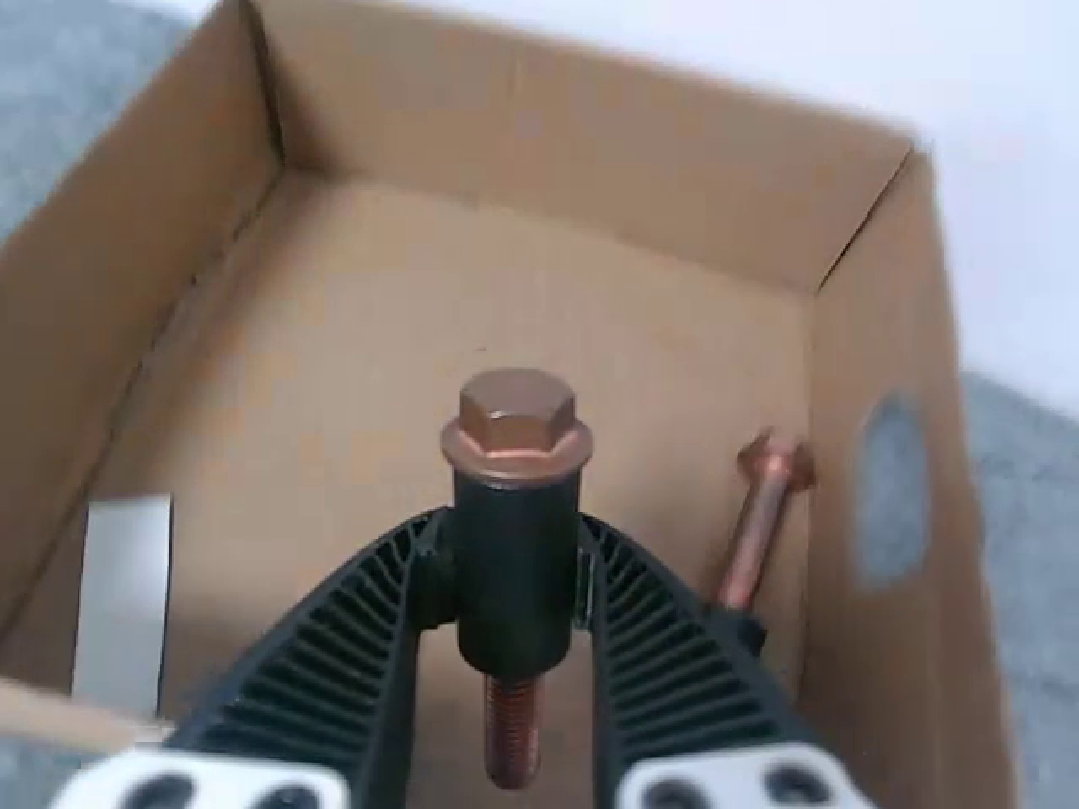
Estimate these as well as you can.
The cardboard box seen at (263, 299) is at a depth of 0.23 m.
